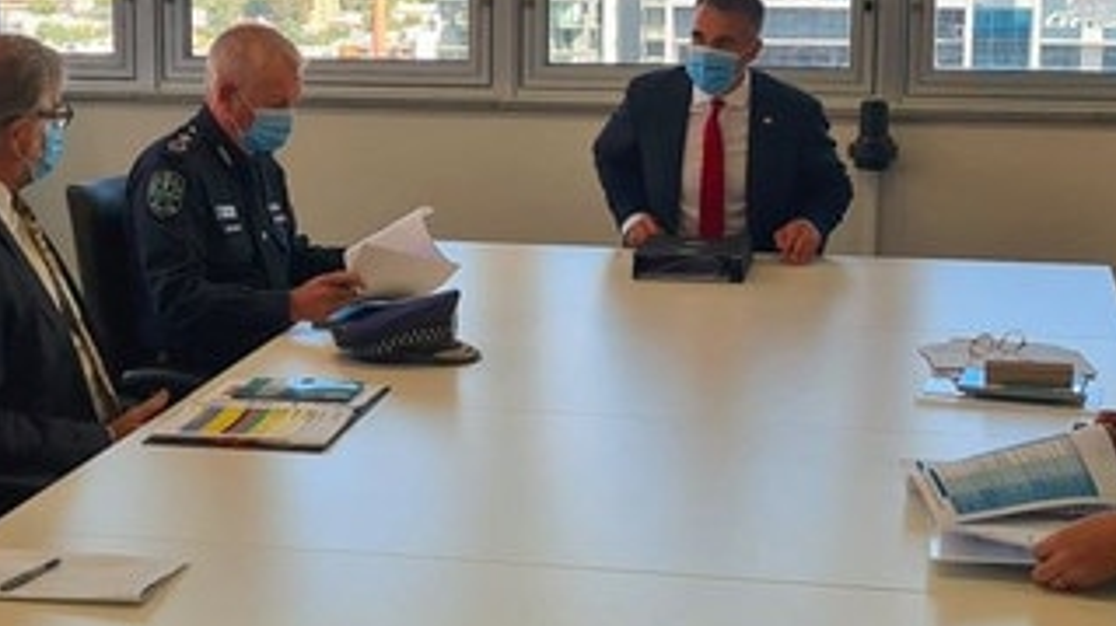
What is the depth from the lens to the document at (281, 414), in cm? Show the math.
Opposite edges: (145, 441), (388, 390)
True span parallel to the image plane ≈ 36.6 cm
Apparent span = √((388 − 145)² + (441 − 390)²) = 248 px
Focal length ≈ 1910 px
Distance = focal length × true span / apparent span = 1910 × 36.6 / 248 = 281.9 cm
